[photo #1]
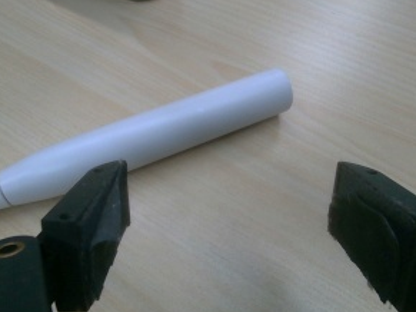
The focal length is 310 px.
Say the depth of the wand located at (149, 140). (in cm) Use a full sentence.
From the viewpoint of this photo, the wand located at (149, 140) is 15.1 cm away.
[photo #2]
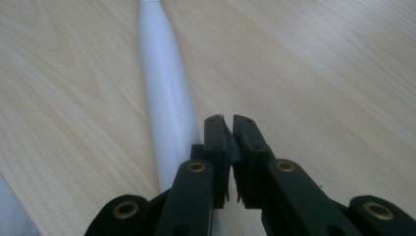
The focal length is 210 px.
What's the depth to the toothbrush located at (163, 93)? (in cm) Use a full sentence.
The toothbrush located at (163, 93) lies at roughly 11.1 cm from the camera.
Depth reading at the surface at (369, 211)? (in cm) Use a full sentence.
The distance between the lens and the surface at (369, 211) is 5.4 cm.
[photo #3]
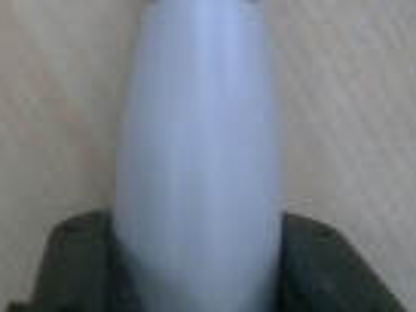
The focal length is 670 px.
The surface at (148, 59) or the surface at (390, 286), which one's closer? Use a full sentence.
Weighing the surface at (390, 286) against the surface at (148, 59) for camera distance, the nearer is the surface at (148, 59).
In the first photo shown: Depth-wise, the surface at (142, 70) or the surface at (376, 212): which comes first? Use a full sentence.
Checking the surface at (142, 70) against the surface at (376, 212), the one with less depth is the surface at (376, 212).
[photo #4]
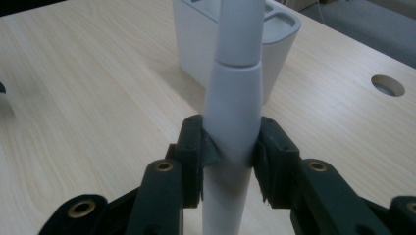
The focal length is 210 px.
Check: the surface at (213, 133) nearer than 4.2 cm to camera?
No.
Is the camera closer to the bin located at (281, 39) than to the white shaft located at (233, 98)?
No.
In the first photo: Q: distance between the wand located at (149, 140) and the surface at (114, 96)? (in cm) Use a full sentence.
As the crow flies, the wand located at (149, 140) to the surface at (114, 96) is 5.5 cm.
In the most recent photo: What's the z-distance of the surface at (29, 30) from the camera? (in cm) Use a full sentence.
In camera coordinates, the surface at (29, 30) has a depth of 37.1 cm.
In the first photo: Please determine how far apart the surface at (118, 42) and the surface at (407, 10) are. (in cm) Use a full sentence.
The distance of the surface at (118, 42) from the surface at (407, 10) is about 24.2 cm.
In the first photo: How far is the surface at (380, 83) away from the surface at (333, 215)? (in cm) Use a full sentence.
A string stretched from the surface at (380, 83) to the surface at (333, 215) would measure 15.5 cm.
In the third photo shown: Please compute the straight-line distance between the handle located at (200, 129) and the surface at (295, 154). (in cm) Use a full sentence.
The distance from the handle located at (200, 129) to the surface at (295, 154) is 3.6 cm.
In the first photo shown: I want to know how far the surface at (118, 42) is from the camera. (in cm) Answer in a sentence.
The distance between the camera and the surface at (118, 42) comes out to 21.8 cm.
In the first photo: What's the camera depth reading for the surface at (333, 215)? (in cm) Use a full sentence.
The surface at (333, 215) has a depth from the camera of 9.5 cm.
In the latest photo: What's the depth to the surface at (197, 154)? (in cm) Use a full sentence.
Measured from the camera, the surface at (197, 154) is 7.2 cm away.
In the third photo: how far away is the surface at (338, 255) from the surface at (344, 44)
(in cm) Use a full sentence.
The direct distance between the surface at (344, 44) and the surface at (338, 255) works out to 4.2 cm.
